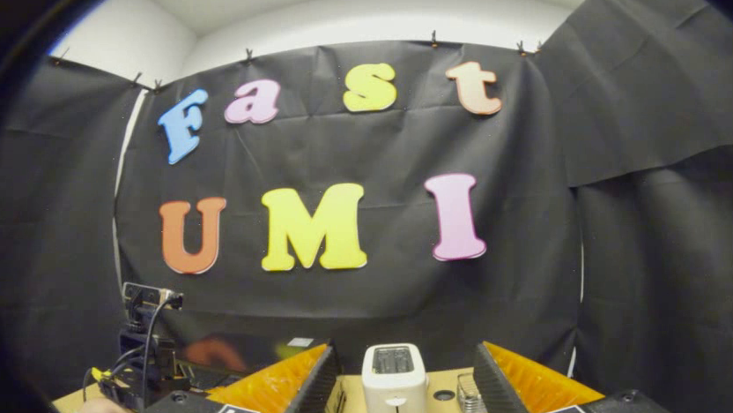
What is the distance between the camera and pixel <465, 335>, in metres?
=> 0.771 m.
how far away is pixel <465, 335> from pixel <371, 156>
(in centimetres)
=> 73.0 cm.
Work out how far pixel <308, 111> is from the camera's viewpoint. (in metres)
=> 0.991 m.
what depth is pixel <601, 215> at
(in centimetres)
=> 62.8 cm.
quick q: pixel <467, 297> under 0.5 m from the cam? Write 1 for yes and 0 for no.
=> 0
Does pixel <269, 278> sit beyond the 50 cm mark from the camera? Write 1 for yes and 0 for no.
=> 1
